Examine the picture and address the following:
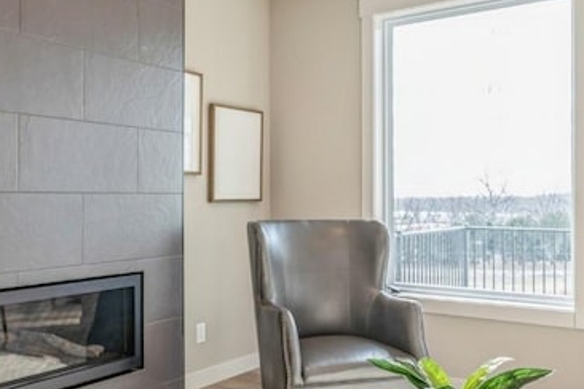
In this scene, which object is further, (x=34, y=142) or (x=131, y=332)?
(x=131, y=332)

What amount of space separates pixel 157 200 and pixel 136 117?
1.28 feet

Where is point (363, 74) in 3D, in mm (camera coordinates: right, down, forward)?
(446, -763, 4157)

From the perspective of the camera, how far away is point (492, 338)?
146 inches

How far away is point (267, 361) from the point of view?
3015mm

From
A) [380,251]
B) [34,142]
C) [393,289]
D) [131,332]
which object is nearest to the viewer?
[34,142]

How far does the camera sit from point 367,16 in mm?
4120

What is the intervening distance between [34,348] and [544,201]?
8.82 ft

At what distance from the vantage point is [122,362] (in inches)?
110

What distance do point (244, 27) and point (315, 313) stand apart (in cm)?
201

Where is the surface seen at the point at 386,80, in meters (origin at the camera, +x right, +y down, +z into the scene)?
(0.60, -0.72, 4.18)

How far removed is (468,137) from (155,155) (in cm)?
191

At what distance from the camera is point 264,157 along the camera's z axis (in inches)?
175

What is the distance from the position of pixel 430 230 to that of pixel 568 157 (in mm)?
896

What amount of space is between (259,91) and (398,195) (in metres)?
1.17

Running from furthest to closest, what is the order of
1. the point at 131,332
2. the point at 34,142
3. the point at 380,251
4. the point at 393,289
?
the point at 393,289
the point at 380,251
the point at 131,332
the point at 34,142

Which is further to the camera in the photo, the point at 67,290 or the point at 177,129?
the point at 177,129

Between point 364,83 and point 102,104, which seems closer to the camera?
point 102,104

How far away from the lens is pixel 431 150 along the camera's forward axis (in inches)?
158

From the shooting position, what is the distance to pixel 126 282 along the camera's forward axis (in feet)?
9.23

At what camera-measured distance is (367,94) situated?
163 inches

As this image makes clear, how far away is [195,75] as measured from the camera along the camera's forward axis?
383 cm

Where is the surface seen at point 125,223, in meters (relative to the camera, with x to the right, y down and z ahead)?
(-0.73, 0.13, 2.81)
